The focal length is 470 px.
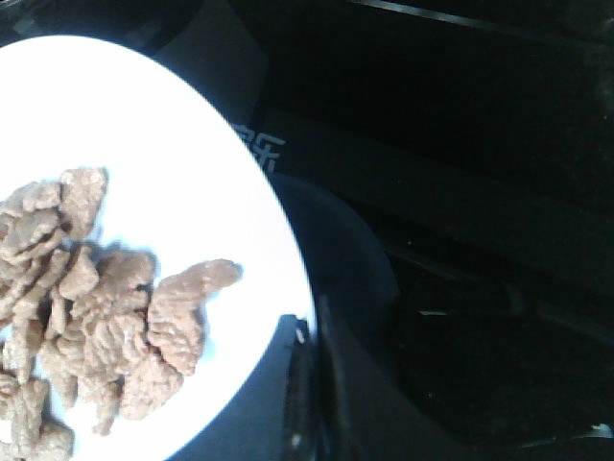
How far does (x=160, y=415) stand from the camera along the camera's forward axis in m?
0.140

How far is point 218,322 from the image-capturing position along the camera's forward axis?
13.4 centimetres

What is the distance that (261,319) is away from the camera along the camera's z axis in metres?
0.128

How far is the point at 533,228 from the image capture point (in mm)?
167

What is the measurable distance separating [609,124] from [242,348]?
5.67 inches

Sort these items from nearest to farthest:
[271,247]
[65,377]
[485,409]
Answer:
[271,247] → [65,377] → [485,409]

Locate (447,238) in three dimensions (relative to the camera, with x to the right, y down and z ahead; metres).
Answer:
(0.053, 0.007, 0.176)

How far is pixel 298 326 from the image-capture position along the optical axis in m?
0.103

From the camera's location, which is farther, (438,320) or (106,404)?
(438,320)

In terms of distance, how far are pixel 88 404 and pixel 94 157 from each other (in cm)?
7.4

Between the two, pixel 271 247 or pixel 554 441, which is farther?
pixel 554 441

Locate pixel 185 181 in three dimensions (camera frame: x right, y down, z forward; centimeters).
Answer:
(-3.3, -1.1, 13.3)

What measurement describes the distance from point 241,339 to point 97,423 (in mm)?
53

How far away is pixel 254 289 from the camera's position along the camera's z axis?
5.05 inches

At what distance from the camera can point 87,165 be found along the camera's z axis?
146 mm

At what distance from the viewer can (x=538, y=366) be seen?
16.0 centimetres

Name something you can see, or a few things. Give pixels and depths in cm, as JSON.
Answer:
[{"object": "meat", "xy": [105, 317], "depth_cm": 13.8}, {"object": "plate", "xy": [173, 143], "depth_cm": 13.0}]

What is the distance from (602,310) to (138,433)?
0.151 meters
